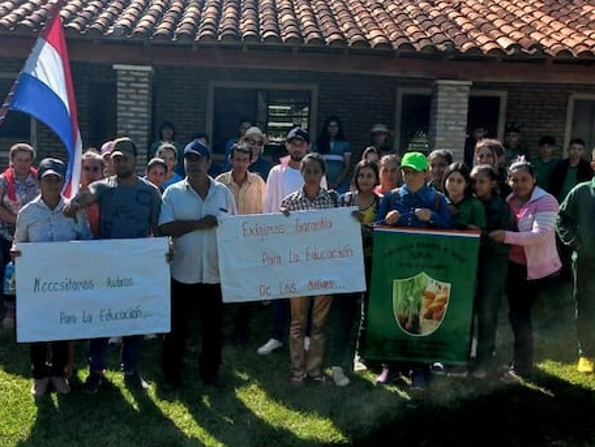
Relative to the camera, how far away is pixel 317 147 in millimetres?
8770

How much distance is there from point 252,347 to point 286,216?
154 cm

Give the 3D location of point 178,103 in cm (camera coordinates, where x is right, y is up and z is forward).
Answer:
(-206, 206, 1135)

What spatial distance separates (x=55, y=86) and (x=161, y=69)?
6.58 metres

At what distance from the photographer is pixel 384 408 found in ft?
15.5

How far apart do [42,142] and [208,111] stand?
287 centimetres

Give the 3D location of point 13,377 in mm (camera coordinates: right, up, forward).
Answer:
(-2181, -1182, 5025)

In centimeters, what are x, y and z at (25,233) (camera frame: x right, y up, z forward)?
(-186, -7, 448)

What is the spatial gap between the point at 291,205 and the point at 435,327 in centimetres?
140

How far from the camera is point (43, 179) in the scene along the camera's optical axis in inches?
175

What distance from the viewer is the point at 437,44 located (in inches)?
338

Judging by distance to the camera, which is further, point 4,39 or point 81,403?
point 4,39

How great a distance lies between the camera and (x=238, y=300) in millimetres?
4926

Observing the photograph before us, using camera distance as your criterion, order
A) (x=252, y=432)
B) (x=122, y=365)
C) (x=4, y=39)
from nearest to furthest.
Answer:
(x=252, y=432) < (x=122, y=365) < (x=4, y=39)

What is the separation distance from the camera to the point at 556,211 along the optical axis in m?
5.09

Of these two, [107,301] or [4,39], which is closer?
[107,301]

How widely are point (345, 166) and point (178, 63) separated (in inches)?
102

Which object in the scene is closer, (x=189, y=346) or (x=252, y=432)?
(x=252, y=432)

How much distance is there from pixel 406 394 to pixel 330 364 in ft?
2.34

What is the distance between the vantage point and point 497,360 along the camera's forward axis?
553 cm

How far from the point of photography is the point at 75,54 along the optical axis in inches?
336

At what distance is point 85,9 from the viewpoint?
29.3 ft

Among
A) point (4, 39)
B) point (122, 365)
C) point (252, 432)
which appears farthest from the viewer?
point (4, 39)
